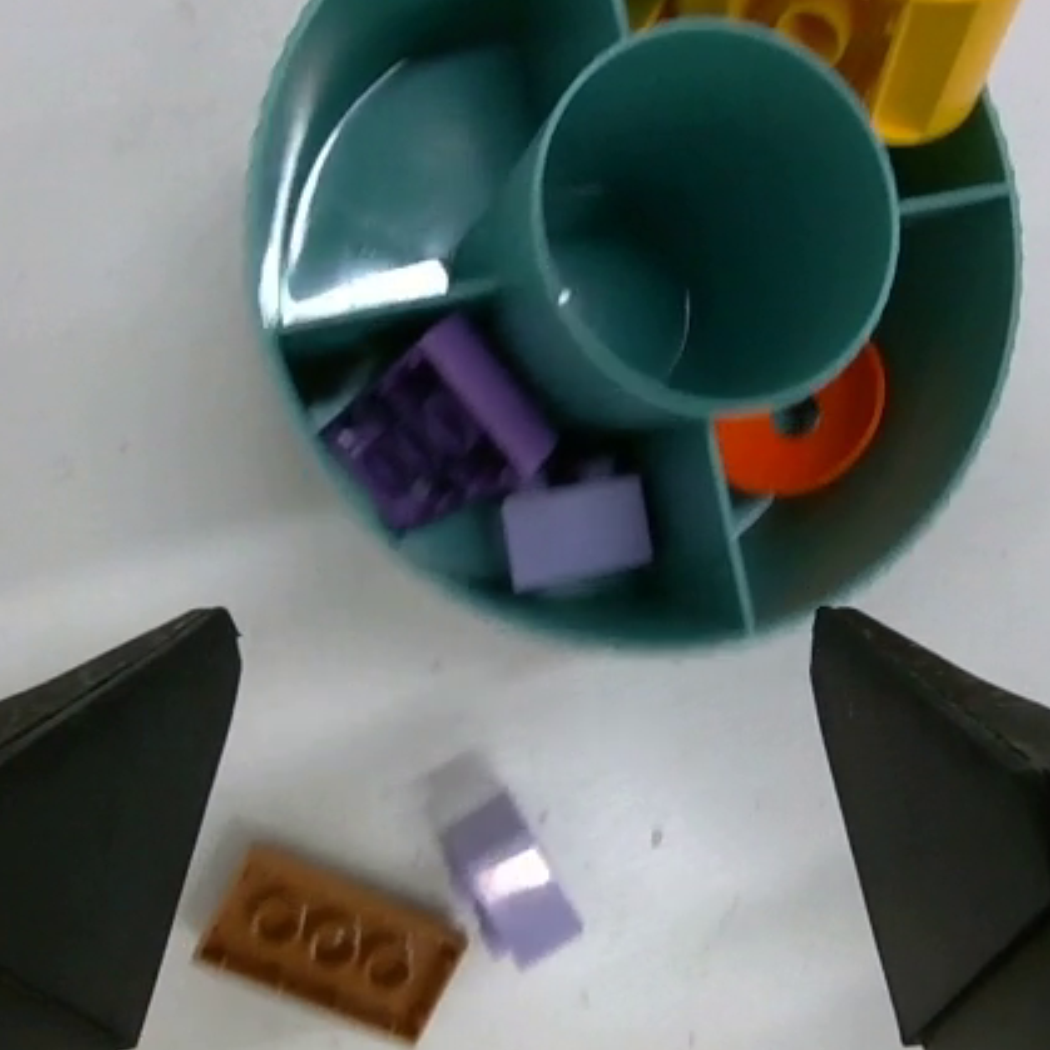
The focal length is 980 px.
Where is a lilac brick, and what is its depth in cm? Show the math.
Location: (585, 532)
Opposite edges: (508, 544), (647, 521)
Apparent span = √((647 − 508)² + (544 − 521)²) = 141 px
Physical span ≈ 3.1 cm
Depth = focal length × physical span / apparent span = 980 × 3.1 / 141 = 21.5 cm
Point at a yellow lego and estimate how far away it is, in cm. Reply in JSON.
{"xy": [908, 1], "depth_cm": 16.2}
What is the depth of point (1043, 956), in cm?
8.0
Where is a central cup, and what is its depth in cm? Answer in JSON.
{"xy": [690, 234], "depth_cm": 22.9}
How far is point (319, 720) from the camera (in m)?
0.260
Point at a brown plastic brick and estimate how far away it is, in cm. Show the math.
Location: (306, 933)
Opposite edges: (227, 900), (442, 989)
Apparent span = √((442 − 227)² + (989 − 900)²) = 233 px
Physical span ≈ 6.2 cm
Depth = focal length × physical span / apparent span = 980 × 6.2 / 233 = 26.1 cm
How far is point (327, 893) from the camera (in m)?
0.256
